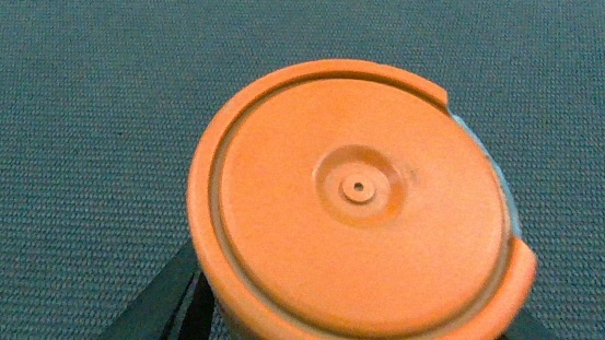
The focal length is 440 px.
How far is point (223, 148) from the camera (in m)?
0.068
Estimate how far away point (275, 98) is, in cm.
7.1
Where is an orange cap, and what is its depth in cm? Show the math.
Position in the image: (362, 257)
Edges: (209, 281), (492, 166)
Size in pixels = √((492 - 209)² + (281 - 166)²) = 305 px
Physical size ≈ 4.5 cm
Distance from the camera = focal length × physical size / size in pixels = 440 × 4.5 / 305 = 6.5 cm
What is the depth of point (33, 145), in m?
0.158
